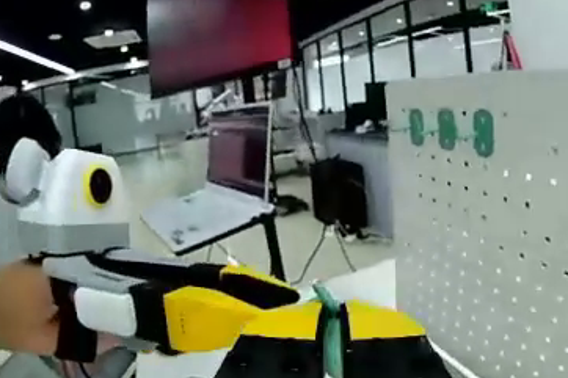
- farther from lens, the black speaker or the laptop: The black speaker
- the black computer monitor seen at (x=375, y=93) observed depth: 117 inches
